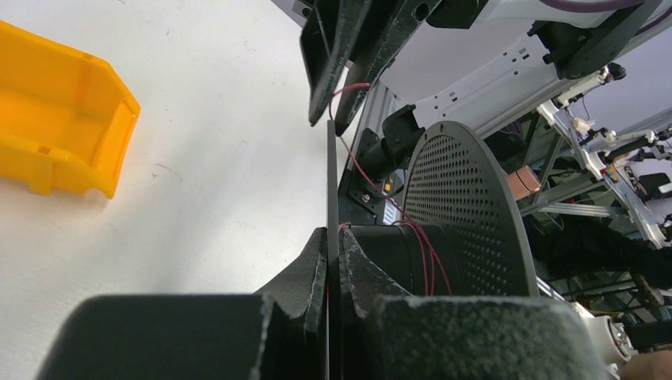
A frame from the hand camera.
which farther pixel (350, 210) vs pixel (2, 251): Pixel (350, 210).
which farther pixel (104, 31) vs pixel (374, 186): Pixel (374, 186).
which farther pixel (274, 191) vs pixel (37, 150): Pixel (274, 191).
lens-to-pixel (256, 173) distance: 49.3 cm.
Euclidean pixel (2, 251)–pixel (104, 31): 30.4 cm.
